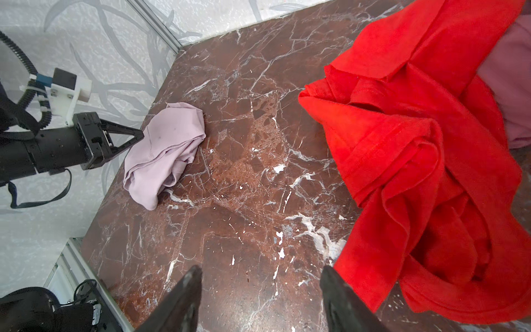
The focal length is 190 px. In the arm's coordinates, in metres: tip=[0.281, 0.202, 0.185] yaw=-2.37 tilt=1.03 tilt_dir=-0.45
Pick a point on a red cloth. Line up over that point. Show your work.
Red cloth: at (402, 105)
Spot straight below the gripper: (326, 269)
Offset right in the image ≈ 0.119 m
Offset up in the image ≈ 0.152 m
Image right, in the arm's axes = (cos(yaw), sin(yaw)) = (cos(-2.37), sin(-2.37)) = (-0.717, -0.697)
Image up, in the arm's axes = (-sin(yaw), cos(yaw)) = (0.697, -0.717)
Move = offset right × image right + offset up × image up = 0.119 × (-0.717, -0.697) + 0.152 × (0.697, -0.717) = (0.021, -0.192) m
Goal = tip + move = (0.281, 0.202) + (0.021, -0.192) = (0.302, 0.010) m
Distance to move = √(0.021² + (-0.192)²) = 0.193 m
Already lined up (within 0.02 m)? 0.193 ≥ 0.02, so no
